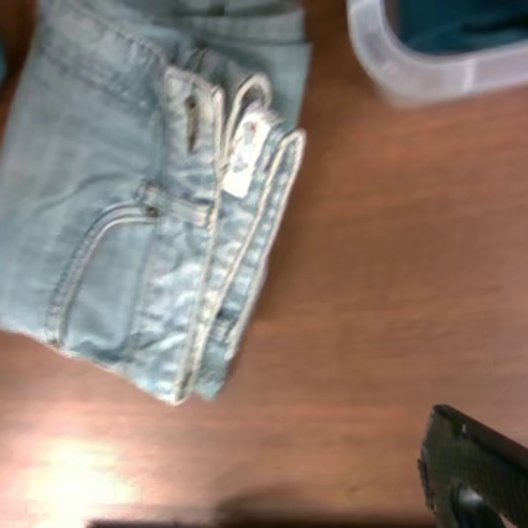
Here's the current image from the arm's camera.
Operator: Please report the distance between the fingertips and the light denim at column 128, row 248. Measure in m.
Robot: 0.215 metres.
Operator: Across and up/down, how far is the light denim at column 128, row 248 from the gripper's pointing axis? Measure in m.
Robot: Left by 0.046 metres and down by 0.051 metres.
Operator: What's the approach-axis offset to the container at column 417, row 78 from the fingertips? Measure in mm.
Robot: 93 millimetres.
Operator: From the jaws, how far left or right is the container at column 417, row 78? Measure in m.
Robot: Right by 0.070 metres.
